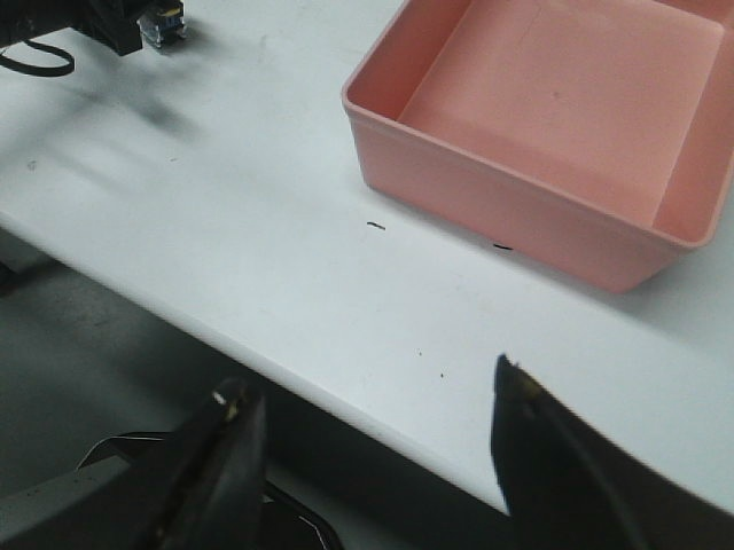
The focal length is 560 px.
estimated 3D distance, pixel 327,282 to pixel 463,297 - 10.1 cm
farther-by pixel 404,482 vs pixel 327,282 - 69.9 cm
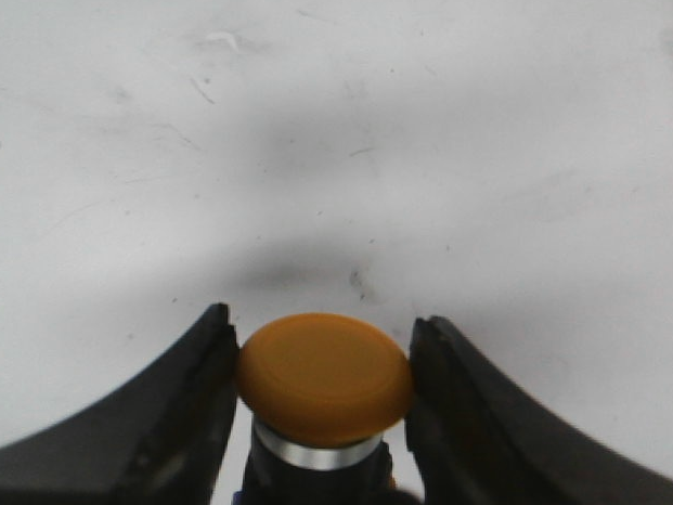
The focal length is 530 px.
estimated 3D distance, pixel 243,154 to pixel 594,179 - 13.5 cm
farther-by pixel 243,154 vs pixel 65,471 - 13.5 cm
